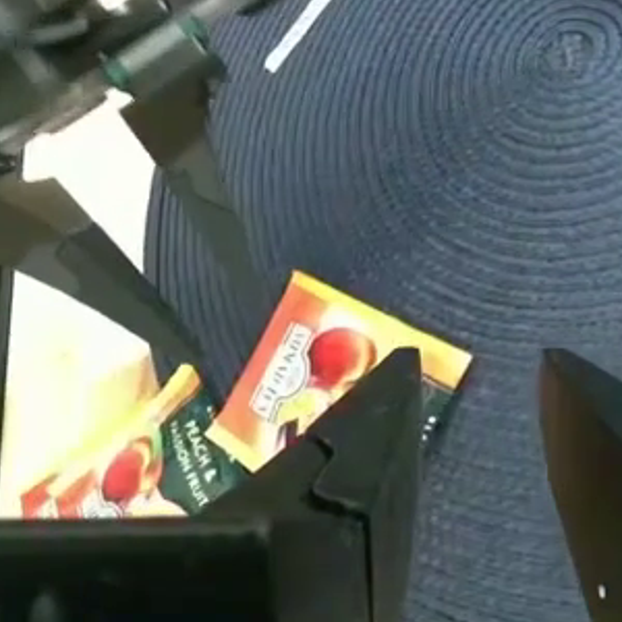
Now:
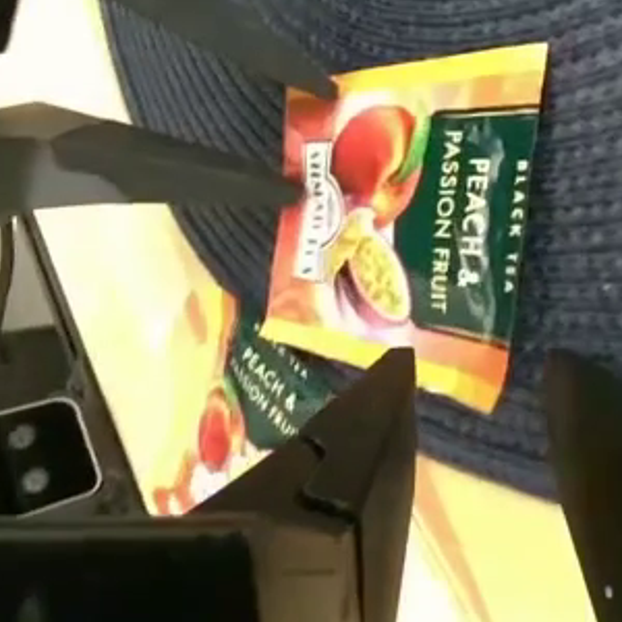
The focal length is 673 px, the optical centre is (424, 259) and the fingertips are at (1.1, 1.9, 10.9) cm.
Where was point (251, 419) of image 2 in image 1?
[169, 474]
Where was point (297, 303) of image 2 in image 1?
[244, 425]
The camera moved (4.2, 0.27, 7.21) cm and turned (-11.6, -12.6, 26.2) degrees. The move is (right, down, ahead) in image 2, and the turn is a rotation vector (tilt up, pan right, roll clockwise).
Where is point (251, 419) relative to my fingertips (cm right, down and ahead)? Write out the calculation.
Same point in image 1: (169, 474)
Lens distortion: small
Without the rotation = (169, 474) rotated by (11.6, 12.6, -26.2) degrees = (411, 379)
Shift in x = 411 - 251 = 160 px
Pixels from centre = 411 - 424 = -13 px
Depth = (focal length * move right - pixels from centre * move ahead) / shift = (673 * 4.2 - (-13) * 7.21) / 160 = (2826.6 - (-93.73)) / 160 = 2920.33 / 160 = 18.3 cm
Right of the camera = (x - centre x) * depth / focal length = (251 - 424) * 18.3 / 673 = -4.7 cm
Down from the camera = (y - centre y) * depth / focal length = (419 - 259) * 18.3 / 673 = 4.4 cm
From the fingertips = (right, down, depth) - fingertips = (-4.7, 4.4, 18.3) - (1.1, 1.9, 10.9) = (-5.8, 2.5, 7.4) cm
Between the fingers? no
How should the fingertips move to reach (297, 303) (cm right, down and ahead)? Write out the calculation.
Same point in image 1: (244, 425)
Lens distortion: small
Without the rotation = (244, 425) rotated by (11.6, 12.6, -26.2) degrees = (451, 313)
Shift in x = 451 - 297 = 154 px
Pixels from centre = 451 - 424 = 27 px
Depth = (focal length * move right - pixels from centre * move ahead) / shift = (673 * 4.2 - 27 * 7.21) / 154 = (2826.6 - 194.67) / 154 = 2631.93 / 154 = 17.1 cm
Right of the camera = (x - centre x) * depth / focal length = (297 - 424) * 17.1 / 673 = -3.2 cm
Down from the camera = (y - centre y) * depth / focal length = (303 - 259) * 17.1 / 673 = 1.1 cm
From the fingertips = (right, down, depth) - fingertips = (-3.2, 1.1, 17.1) - (1.1, 1.9, 10.9) = (-4.3, -0.8, 6.2) cm
Between the fingers? no
